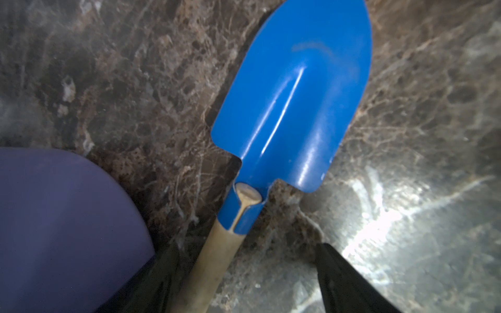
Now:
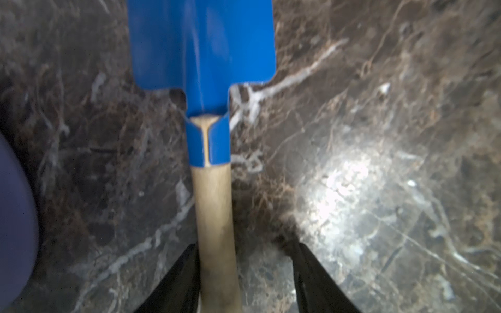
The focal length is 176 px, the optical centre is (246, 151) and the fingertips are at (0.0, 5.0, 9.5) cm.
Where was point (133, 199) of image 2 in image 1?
[249, 289]
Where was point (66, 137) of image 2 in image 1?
[194, 226]
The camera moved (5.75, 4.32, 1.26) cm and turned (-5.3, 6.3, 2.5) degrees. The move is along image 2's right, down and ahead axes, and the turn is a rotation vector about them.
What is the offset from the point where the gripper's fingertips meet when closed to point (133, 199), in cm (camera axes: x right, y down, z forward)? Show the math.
In image 1: (249, 289)
Lens distortion: small
Without the rotation = (249, 289) rotated by (5.3, -6.3, -2.5) degrees = (235, 265)
Parallax in x = 235 - 133 = 102 px
Pixels from centre = 235 - 246 = -11 px
Depth = (focal length * move right - pixels from centre * move ahead) / parallax = (176 * 5.75 - (-11) * 1.26) / 102 = (1012 - (-13.86)) / 102 = 1025.86 / 102 = 10.1 cm
Right of the camera = (x - centre x) * depth / focal length = (133 - 246) * 10.1 / 176 = -6.5 cm
Down from the camera = (y - centre y) * depth / focal length = (199 - 151) * 10.1 / 176 = 2.8 cm
Offset = (right, down, depth) - fingertips = (-6.5, 2.8, 10.1) - (0.0, 5.0, 9.5) = (-6.5, -2.2, 0.6) cm
Between the fingers? no
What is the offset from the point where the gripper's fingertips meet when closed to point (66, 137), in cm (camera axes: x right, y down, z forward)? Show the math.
In image 1: (194, 226)
Lens distortion: small
Without the rotation = (194, 226) rotated by (5.3, -6.3, -2.5) degrees = (177, 212)
Parallax in x = 177 - 66 = 111 px
Pixels from centre = 177 - 246 = -69 px
Depth = (focal length * move right - pixels from centre * move ahead) / parallax = (176 * 5.75 - (-69) * 1.26) / 111 = (1012 - (-86.94)) / 111 = 1098.94 / 111 = 9.9 cm
Right of the camera = (x - centre x) * depth / focal length = (66 - 246) * 9.9 / 176 = -10.1 cm
Down from the camera = (y - centre y) * depth / focal length = (137 - 151) * 9.9 / 176 = -0.8 cm
Offset = (right, down, depth) - fingertips = (-10.1, -0.8, 9.9) - (0.0, 5.0, 9.5) = (-10.1, -5.8, 0.4) cm
Between the fingers? no
